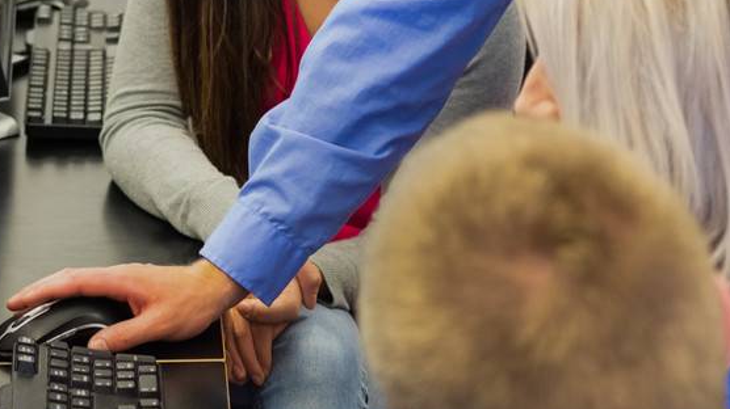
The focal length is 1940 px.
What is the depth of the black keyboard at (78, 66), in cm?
235.0
